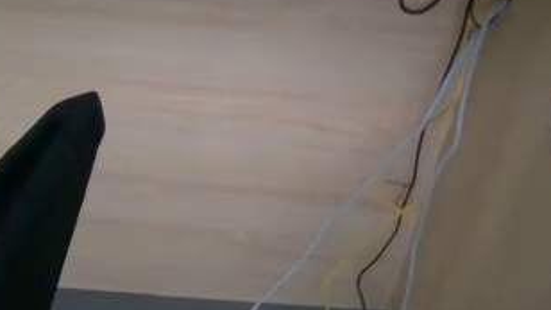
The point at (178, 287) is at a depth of 1186 millimetres.
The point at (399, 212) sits 1003 millimetres from the camera.
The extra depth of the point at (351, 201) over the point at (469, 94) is 196 millimetres.
